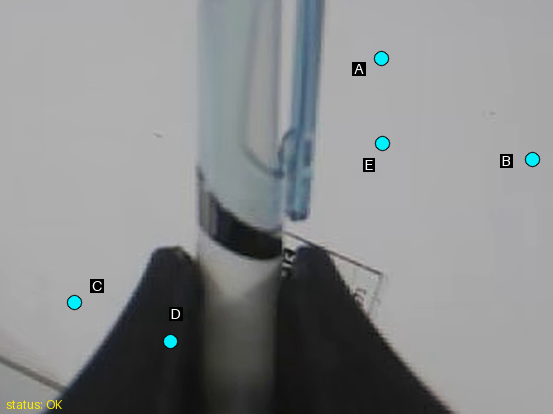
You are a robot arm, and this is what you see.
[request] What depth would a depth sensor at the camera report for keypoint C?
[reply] 37.3 centimeters
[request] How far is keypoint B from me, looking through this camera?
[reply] 48.1 centimeters
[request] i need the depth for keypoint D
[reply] 9.3 centimeters
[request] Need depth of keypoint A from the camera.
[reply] 56.3 centimeters
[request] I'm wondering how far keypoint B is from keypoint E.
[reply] 8.0 centimeters
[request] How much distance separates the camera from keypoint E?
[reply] 48.4 centimeters
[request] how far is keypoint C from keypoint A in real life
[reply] 27.9 centimeters
